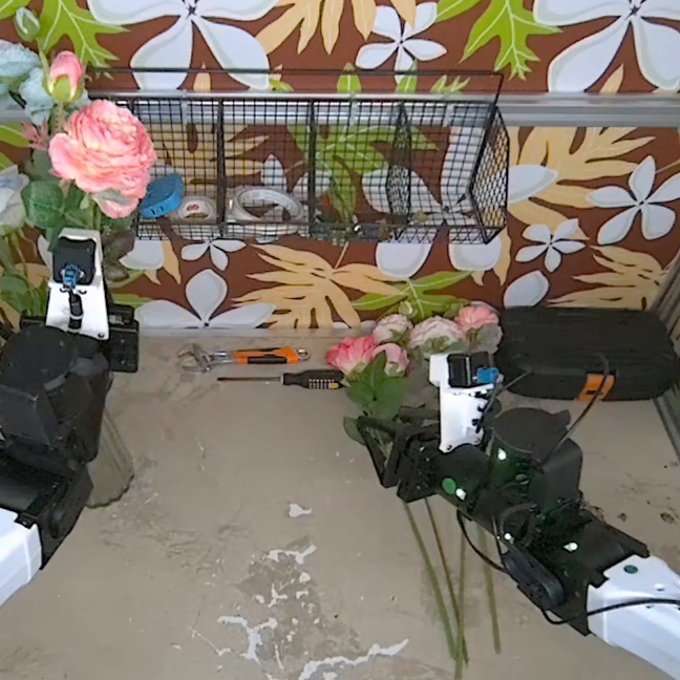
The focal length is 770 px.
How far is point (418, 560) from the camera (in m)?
0.99
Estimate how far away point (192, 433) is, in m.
1.12
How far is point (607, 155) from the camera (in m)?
1.03
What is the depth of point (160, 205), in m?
0.96
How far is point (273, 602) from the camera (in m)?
0.94
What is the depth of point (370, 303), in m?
1.24
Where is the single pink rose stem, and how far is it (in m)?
(392, 332), 1.174 m
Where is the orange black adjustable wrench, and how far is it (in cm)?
(197, 357), 118.2 cm
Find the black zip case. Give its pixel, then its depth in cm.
(529, 343), 114.2 cm
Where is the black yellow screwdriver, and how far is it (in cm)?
(332, 379), 114.3 cm
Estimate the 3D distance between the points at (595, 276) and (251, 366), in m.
0.55
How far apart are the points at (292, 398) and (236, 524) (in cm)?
23.3
